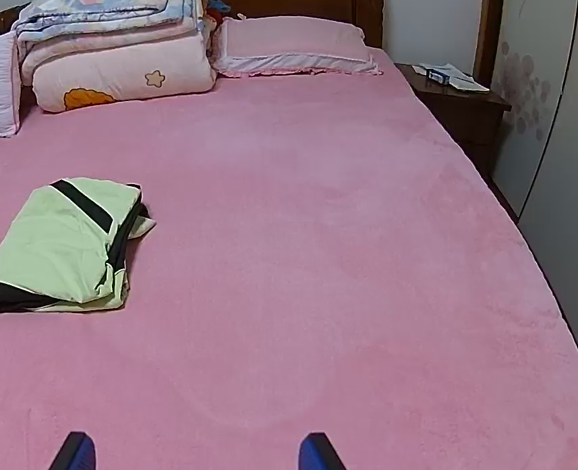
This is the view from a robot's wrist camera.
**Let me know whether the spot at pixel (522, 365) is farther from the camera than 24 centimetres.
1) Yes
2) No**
1)

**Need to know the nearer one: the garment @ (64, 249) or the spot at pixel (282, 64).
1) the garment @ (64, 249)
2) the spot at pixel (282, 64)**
1)

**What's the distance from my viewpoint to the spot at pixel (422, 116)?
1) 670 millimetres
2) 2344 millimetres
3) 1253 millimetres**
3)

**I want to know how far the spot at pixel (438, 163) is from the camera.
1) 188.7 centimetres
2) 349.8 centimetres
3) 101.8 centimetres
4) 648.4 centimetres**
3)

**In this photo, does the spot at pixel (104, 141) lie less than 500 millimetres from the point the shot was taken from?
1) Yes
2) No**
2)

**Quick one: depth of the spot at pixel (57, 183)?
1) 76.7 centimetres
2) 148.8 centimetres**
1)

